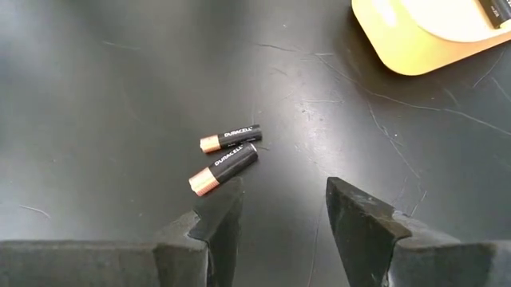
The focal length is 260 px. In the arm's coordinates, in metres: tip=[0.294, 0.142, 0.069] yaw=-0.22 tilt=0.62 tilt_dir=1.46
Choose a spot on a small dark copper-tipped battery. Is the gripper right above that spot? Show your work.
Small dark copper-tipped battery: at (217, 174)
Going straight down, the gripper lands at: (280, 198)
Error right in the picture ≈ -0.041 m
Error up in the picture ≈ 0.015 m
Picture right, in the arm's axes = (cos(yaw), sin(yaw)) = (cos(-0.22), sin(-0.22)) = (0.976, -0.218)
Picture up, in the arm's axes = (-sin(yaw), cos(yaw)) = (0.218, 0.976)
Move = error right * picture right + error up * picture up = -0.041 * (0.976, -0.218) + 0.015 * (0.218, 0.976) = (-0.037, 0.024) m
Goal = tip + move = (0.294, 0.142) + (-0.037, 0.024) = (0.257, 0.166) m
Length of the move = sqrt((-0.037)^2 + 0.024^2) = 0.044 m
Lined up (within 0.02 m)? 0.044 >= 0.02, so no
